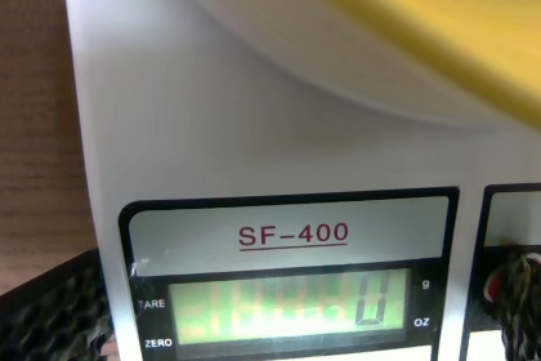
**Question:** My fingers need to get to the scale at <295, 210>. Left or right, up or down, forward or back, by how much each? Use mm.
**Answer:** I'd say 3 mm to the left, 22 mm up and 3 mm back.

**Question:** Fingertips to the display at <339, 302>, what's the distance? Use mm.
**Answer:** 8 mm away.

